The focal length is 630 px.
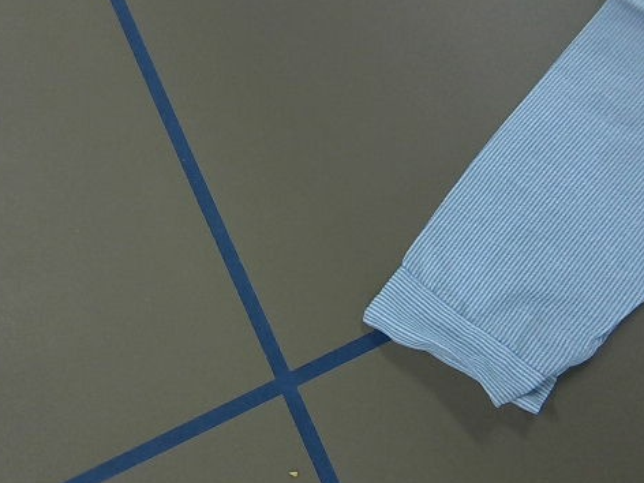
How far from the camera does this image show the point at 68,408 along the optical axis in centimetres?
40.2

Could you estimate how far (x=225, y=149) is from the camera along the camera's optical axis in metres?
0.432

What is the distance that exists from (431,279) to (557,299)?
77 millimetres

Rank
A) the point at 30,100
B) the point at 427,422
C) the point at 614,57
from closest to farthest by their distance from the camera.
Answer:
the point at 427,422, the point at 614,57, the point at 30,100

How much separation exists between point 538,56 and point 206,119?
0.230 metres

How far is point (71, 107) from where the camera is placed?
449 mm

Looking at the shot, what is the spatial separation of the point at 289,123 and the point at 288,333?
142mm

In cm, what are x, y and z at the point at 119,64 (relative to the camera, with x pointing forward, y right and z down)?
(45.3, -14.5, -12.6)

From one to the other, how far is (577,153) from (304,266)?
191mm

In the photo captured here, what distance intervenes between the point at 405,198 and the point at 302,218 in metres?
0.069

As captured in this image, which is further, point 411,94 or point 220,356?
point 411,94

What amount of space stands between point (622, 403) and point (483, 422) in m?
0.082

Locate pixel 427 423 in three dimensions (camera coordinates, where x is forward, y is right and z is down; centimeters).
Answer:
(38.2, 6.3, 10.9)

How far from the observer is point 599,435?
1.218ft

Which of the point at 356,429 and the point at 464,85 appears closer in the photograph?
the point at 356,429

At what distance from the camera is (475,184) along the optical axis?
40.9 centimetres

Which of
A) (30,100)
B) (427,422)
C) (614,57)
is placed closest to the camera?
(427,422)

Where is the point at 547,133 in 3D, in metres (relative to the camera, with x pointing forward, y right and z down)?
(0.413, 0.148, -0.071)

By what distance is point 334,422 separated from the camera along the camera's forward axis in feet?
1.267

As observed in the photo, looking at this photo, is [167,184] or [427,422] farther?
[167,184]

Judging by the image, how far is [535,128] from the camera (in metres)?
0.414

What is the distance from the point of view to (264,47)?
447 millimetres

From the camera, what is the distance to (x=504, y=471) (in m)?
0.372
